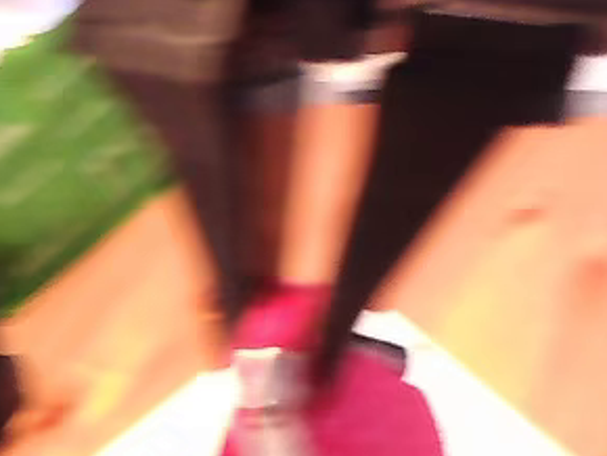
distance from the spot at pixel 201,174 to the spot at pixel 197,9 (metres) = 0.028
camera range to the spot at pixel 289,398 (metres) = 0.168
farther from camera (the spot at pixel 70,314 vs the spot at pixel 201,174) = spot at pixel 70,314
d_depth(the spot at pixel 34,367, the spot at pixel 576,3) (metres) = 0.361
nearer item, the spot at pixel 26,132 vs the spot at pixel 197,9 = spot at pixel 197,9
